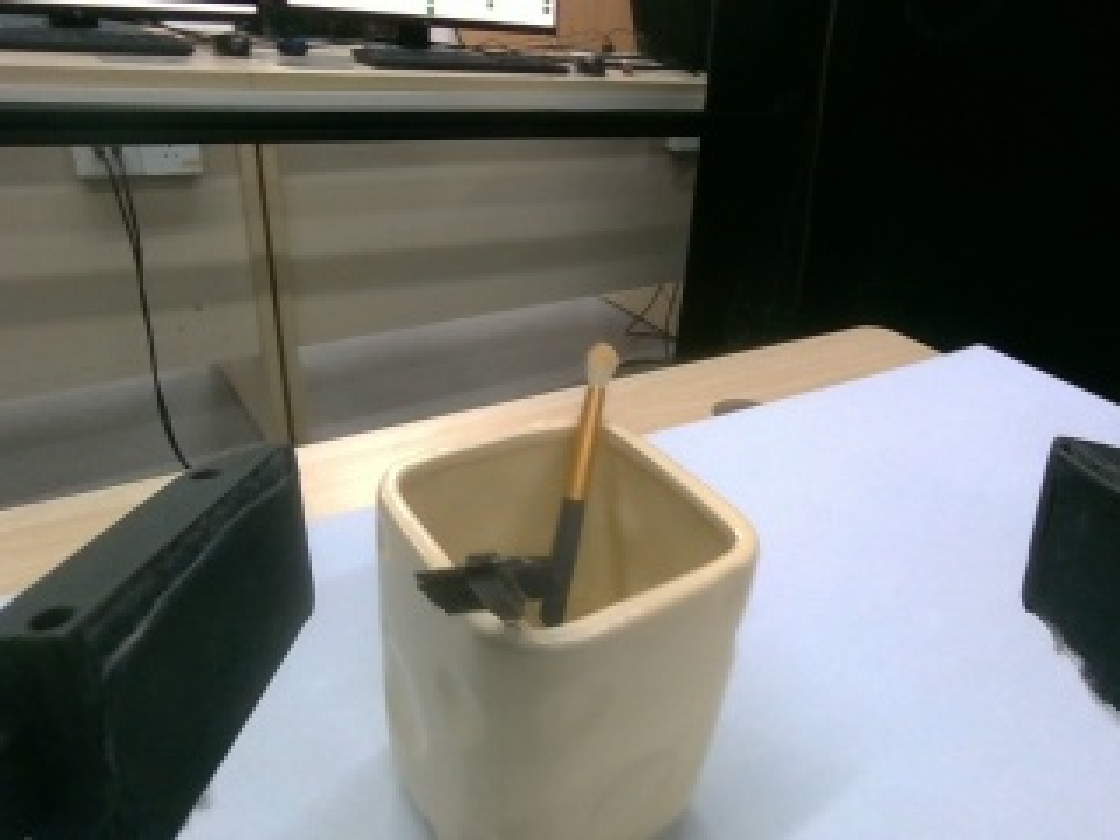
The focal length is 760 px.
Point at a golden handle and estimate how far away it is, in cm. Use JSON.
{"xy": [582, 467], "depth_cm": 23.2}
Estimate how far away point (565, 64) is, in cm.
169.3
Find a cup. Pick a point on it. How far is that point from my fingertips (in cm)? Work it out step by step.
Where the fingertips would meet: at (657, 470), depth ≈ 11.4 cm
Cup: at (568, 680), depth ≈ 16.5 cm
Forward = object depth - fingertip depth = 16.5 - 11.4 = 5.1 cm
Right of the fingertips ≈ -1.5 cm
Down from the fingertips ≈ 4.9 cm
Distance = √(forward² + right² + down²) = √(5.1² + (-1.5)² + 4.9²) = 7.2 cm
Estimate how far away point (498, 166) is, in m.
1.550
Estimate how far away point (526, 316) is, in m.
2.155
